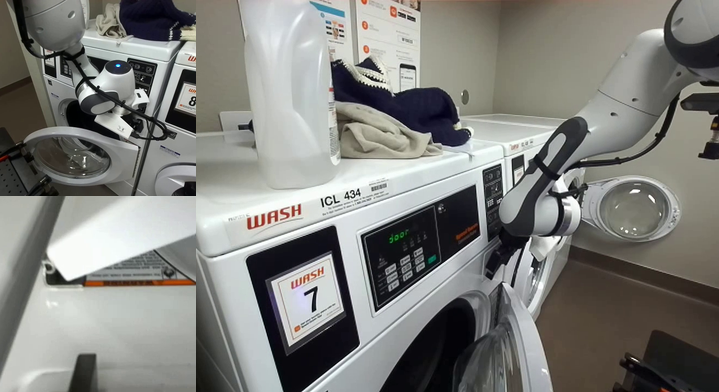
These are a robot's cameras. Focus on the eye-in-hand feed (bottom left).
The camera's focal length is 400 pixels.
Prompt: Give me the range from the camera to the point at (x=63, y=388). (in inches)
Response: 6.8 in.

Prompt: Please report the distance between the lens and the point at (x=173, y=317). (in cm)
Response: 21.4 cm.

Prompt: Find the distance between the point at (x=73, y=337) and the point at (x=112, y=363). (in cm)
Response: 2.8 cm.

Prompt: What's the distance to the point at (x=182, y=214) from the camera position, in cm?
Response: 17.3 cm.

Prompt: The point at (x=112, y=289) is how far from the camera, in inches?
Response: 9.4 in.

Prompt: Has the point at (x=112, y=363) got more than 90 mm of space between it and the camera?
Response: Yes.

